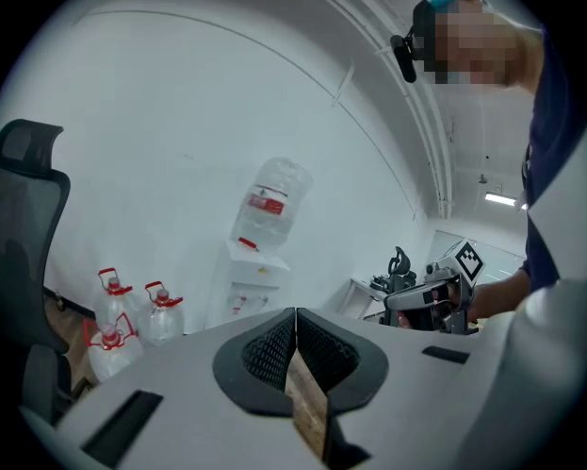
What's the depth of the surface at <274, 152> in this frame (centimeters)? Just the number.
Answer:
77.4
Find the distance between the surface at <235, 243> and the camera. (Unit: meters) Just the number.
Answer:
0.658
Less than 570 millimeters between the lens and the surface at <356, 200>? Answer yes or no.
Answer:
No
